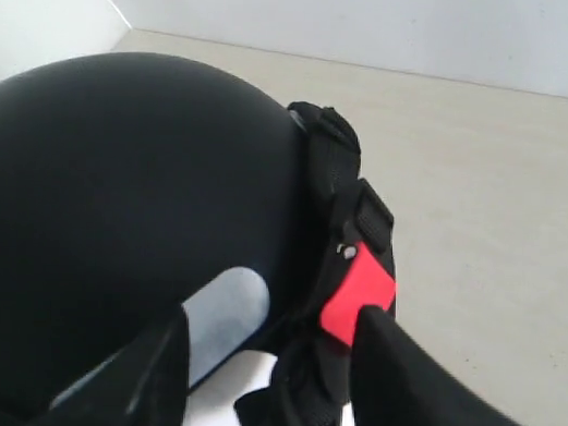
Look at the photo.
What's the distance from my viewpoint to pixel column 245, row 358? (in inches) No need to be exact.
6

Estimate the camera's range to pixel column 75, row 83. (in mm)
179

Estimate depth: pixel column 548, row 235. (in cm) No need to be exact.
47

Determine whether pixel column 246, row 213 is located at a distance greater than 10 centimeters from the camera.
yes

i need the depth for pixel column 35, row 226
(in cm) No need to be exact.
15

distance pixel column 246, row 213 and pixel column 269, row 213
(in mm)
8

